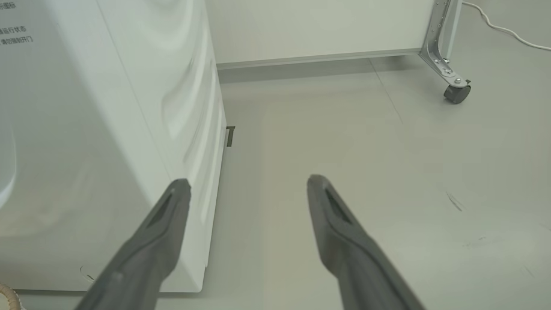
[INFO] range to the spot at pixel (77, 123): 21 centimeters.
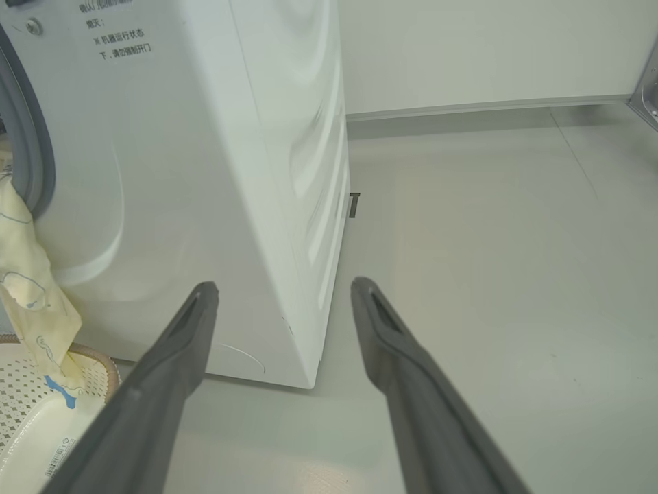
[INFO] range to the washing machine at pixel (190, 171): 19 centimeters.
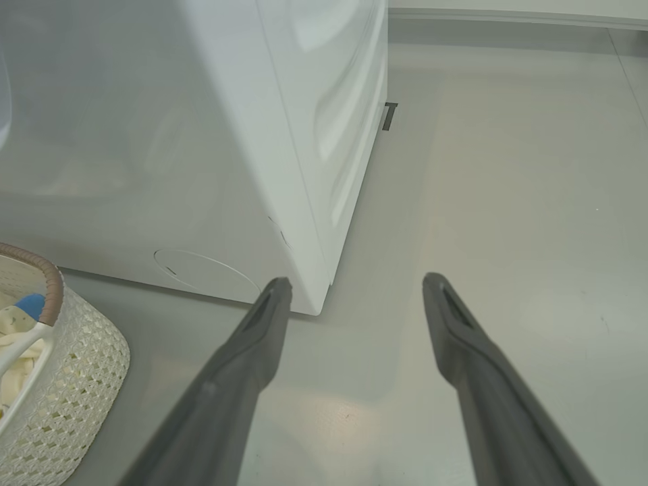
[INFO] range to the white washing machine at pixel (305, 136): 25 centimeters.
